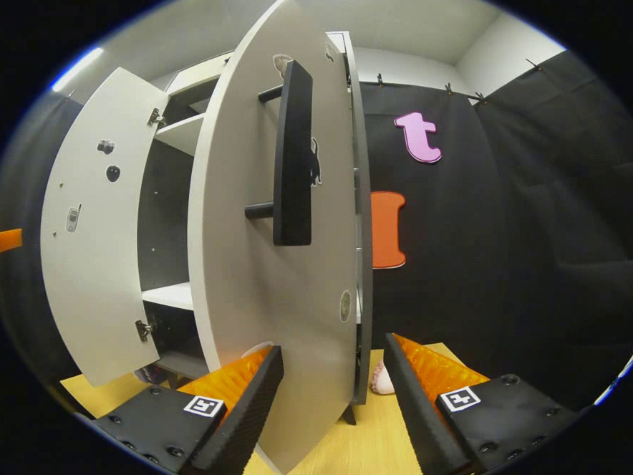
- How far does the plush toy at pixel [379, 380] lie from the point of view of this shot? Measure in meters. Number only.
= 0.483
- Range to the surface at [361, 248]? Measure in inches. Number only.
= 13.0
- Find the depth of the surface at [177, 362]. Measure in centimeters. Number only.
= 38.0
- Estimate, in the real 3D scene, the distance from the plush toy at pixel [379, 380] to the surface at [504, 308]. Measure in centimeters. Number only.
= 64.9
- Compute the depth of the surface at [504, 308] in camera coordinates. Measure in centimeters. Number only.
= 66.4
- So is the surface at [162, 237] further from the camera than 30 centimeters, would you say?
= Yes
